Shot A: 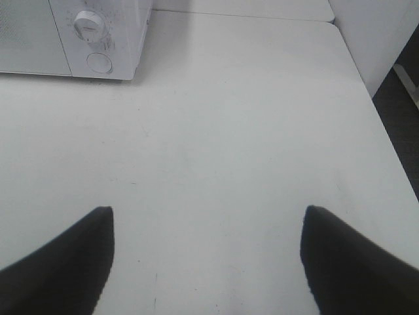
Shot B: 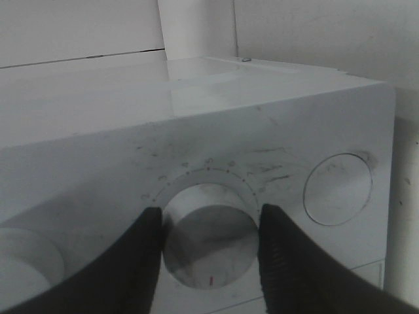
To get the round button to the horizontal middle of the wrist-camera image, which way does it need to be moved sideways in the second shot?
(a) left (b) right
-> a
